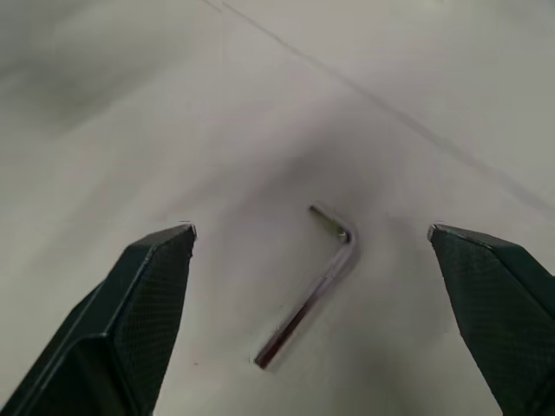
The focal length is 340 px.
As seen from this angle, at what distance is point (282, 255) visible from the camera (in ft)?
0.453

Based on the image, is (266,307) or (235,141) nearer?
(266,307)

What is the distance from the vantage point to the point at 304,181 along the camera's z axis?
15.7 cm

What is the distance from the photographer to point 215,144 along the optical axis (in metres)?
0.171

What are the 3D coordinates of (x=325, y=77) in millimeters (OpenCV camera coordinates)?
(28, -73, 192)

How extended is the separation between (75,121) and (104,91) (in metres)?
0.025

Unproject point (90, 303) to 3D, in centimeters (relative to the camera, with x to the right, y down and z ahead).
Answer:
(-3.4, 1.8, 6.2)

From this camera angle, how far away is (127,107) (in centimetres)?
18.7

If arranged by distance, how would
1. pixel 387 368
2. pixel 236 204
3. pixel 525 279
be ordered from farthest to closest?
1. pixel 236 204
2. pixel 387 368
3. pixel 525 279

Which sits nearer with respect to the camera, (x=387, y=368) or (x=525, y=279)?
(x=525, y=279)

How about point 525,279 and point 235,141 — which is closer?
point 525,279

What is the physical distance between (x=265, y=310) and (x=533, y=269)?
0.277ft

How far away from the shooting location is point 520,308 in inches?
2.52

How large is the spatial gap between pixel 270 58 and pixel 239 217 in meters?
0.108

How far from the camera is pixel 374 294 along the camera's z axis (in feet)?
0.413

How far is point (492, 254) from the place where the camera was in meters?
0.074

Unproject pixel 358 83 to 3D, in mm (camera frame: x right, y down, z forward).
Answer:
(46, -68, 188)

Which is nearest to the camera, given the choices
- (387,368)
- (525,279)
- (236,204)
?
(525,279)

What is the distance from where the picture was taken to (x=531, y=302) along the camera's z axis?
62 millimetres

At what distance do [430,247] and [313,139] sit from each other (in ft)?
0.244

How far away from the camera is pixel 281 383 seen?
115 millimetres

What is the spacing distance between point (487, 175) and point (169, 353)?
150mm

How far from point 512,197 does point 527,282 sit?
0.332 feet
